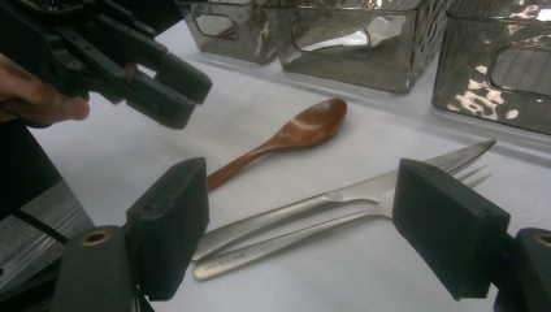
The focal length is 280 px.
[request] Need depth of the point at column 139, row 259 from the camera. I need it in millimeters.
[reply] 66 millimetres
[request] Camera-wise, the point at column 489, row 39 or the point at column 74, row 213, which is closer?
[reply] the point at column 489, row 39
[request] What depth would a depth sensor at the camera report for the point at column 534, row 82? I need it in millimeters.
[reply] 172 millimetres
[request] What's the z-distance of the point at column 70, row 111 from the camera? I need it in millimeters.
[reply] 215 millimetres
